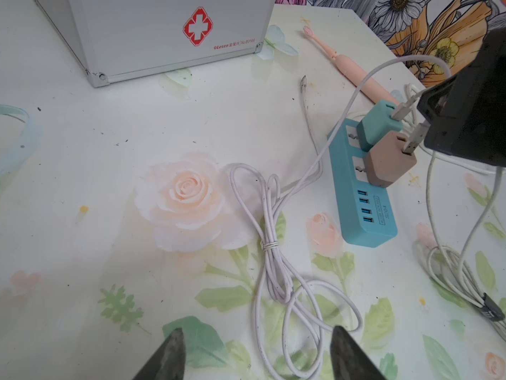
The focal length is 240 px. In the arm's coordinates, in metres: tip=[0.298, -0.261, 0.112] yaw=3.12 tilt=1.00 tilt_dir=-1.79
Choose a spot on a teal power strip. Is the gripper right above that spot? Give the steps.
Teal power strip: at (364, 206)
Spot straight below the gripper: (219, 345)
Offset right in the picture ≈ 0.146 m
Offset up in the picture ≈ 0.126 m
Picture right, in the arm's axes = (cos(yaw), sin(yaw)) = (cos(3.12), sin(3.12)) = (-1.000, 0.022)
Picture up, in the arm's axes = (-sin(yaw), cos(yaw)) = (-0.022, -1.000)
Move = offset right × picture right + offset up × picture up = 0.146 × (-1.000, 0.022) + 0.126 × (-0.022, -1.000) = (-0.149, -0.123) m
New position = tip + move = (0.298, -0.261) + (-0.149, -0.123) = (0.149, -0.384) m
Length of the move = √((-0.149)² + (-0.123)²) = 0.193 m
Lined up (within 0.02 m)? 0.193 ≥ 0.02, so no
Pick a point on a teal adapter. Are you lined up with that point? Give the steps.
Teal adapter: at (376, 123)
Spot straight below the gripper: (219, 345)
Offset right in the picture ≈ 0.159 m
Offset up in the picture ≈ 0.216 m
Picture right, in the arm's axes = (cos(yaw), sin(yaw)) = (cos(3.12), sin(3.12)) = (-1.000, 0.022)
Picture up, in the arm's axes = (-sin(yaw), cos(yaw)) = (-0.022, -1.000)
Move = offset right × picture right + offset up × picture up = 0.159 × (-1.000, 0.022) + 0.216 × (-0.022, -1.000) = (-0.164, -0.213) m
New position = tip + move = (0.298, -0.261) + (-0.164, -0.213) = (0.134, -0.474) m
Length of the move = √((-0.164)² + (-0.213)²) = 0.269 m
Lined up (within 0.02 m)? 0.269 ≥ 0.02, so no
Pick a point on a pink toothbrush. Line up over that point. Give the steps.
Pink toothbrush: at (373, 91)
Spot straight below the gripper: (219, 345)
Offset right in the picture ≈ 0.237 m
Offset up in the picture ≈ 0.366 m
Picture right, in the arm's axes = (cos(yaw), sin(yaw)) = (cos(3.12), sin(3.12)) = (-1.000, 0.022)
Picture up, in the arm's axes = (-sin(yaw), cos(yaw)) = (-0.022, -1.000)
Move = offset right × picture right + offset up × picture up = 0.237 × (-1.000, 0.022) + 0.366 × (-0.022, -1.000) = (-0.245, -0.361) m
New position = tip + move = (0.298, -0.261) + (-0.245, -0.361) = (0.053, -0.622) m
Length of the move = √((-0.245)² + (-0.361)²) = 0.436 m
Lined up before the move (within 0.02 m)? 0.436 ≥ 0.02, so no
